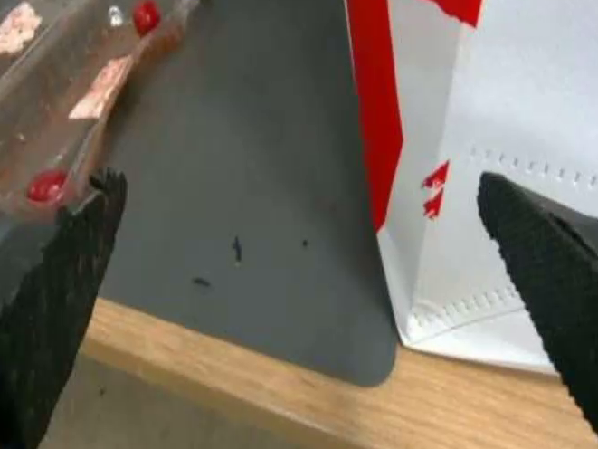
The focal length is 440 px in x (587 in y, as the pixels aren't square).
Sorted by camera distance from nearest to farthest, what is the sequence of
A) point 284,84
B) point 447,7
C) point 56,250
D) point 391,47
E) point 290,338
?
point 56,250 → point 447,7 → point 391,47 → point 290,338 → point 284,84

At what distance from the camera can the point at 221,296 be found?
248 millimetres

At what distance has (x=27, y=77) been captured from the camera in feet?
1.035

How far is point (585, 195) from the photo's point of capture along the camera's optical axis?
0.165m

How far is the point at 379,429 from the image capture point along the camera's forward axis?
21.4 centimetres

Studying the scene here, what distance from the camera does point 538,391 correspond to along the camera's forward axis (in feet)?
0.732

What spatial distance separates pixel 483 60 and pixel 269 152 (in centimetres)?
17.4

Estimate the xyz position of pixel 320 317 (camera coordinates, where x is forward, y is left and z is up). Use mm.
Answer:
(242, -11, -37)

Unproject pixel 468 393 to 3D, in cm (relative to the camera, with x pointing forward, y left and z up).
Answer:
(22.3, -8.1, -6.1)

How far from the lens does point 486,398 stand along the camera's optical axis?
8.70 inches

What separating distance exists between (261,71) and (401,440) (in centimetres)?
23.0

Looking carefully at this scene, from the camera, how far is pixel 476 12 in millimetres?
143

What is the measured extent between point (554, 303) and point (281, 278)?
167 mm

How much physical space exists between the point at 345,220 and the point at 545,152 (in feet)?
0.421

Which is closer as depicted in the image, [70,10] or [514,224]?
[514,224]

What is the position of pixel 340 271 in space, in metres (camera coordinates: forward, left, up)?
(0.255, -0.023, -0.020)

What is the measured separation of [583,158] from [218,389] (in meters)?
0.174

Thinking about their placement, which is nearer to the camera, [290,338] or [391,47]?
[391,47]

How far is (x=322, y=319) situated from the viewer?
9.48 inches

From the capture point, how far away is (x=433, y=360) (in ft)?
0.757

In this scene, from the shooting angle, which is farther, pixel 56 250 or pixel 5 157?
pixel 5 157

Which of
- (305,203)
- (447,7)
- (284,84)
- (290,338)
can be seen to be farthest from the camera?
(284,84)

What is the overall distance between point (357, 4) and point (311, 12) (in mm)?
210
